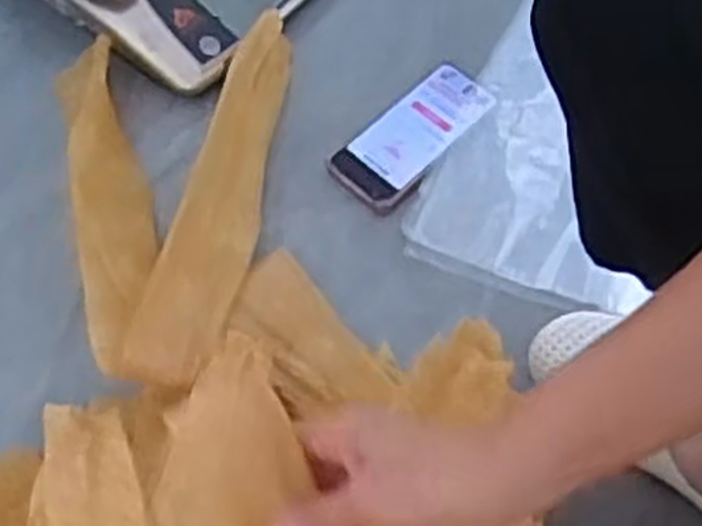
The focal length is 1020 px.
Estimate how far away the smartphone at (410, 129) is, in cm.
94.7
